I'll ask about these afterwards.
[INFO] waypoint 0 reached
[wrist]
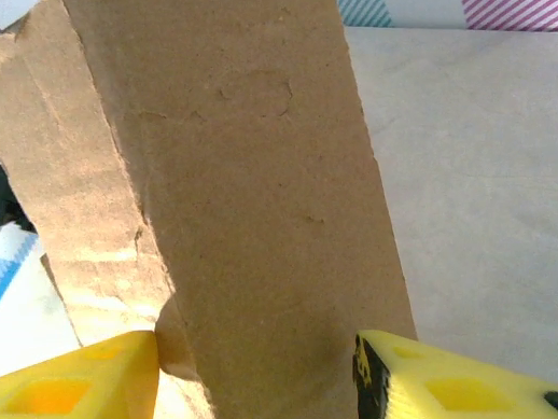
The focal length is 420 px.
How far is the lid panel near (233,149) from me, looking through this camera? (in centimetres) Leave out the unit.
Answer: 8.4
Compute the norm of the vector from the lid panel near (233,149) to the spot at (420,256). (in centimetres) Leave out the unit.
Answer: 33.8
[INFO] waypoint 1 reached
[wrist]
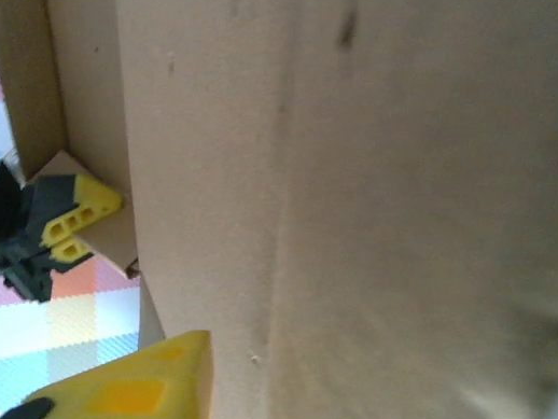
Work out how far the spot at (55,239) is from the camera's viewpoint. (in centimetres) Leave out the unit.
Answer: 28.9
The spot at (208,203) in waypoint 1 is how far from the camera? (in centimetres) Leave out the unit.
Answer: 15.5
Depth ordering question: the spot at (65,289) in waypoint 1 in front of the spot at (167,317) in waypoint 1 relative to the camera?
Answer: No
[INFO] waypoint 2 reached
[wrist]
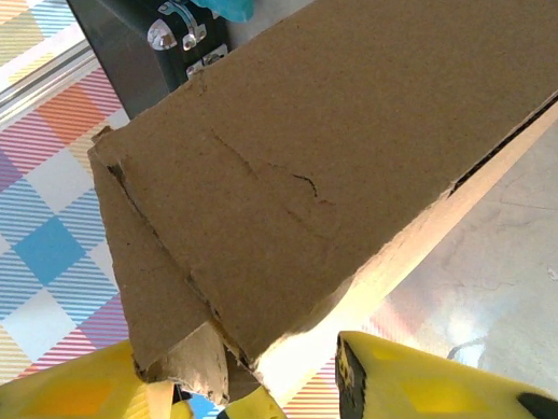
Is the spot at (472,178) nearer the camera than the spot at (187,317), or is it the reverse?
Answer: spot at (187,317)
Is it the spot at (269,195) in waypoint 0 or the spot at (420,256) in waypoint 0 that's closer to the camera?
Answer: spot at (269,195) in waypoint 0
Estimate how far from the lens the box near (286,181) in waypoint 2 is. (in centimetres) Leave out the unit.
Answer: 8.2
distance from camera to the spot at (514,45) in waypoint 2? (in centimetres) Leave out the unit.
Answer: 9.5
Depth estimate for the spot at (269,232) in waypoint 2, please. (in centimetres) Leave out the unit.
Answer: 7.8
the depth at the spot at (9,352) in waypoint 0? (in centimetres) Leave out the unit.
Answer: 64.8
